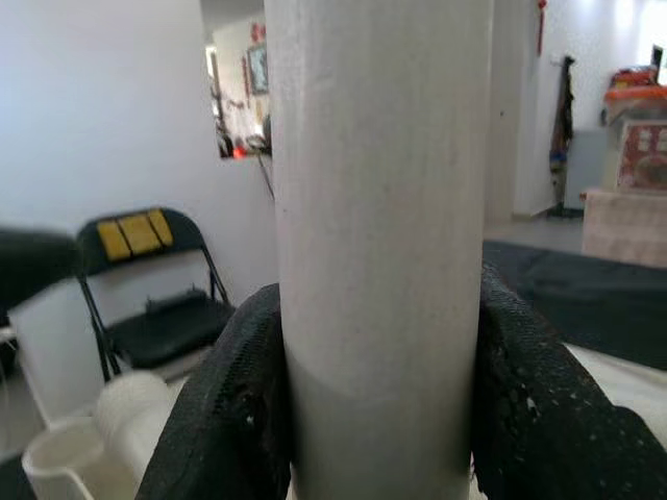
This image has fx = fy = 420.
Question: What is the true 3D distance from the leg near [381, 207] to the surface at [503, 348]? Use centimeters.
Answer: 2.8 centimeters or so.

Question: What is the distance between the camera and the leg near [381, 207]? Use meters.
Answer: The camera is 0.058 meters from the leg near [381, 207].

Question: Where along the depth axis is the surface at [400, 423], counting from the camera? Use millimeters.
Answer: Roughly 64 millimeters from the viewpoint.

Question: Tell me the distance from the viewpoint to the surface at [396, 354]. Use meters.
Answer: The depth is 0.061 meters.

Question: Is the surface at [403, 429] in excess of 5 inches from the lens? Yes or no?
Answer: No.

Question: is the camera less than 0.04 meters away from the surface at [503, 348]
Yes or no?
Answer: No.

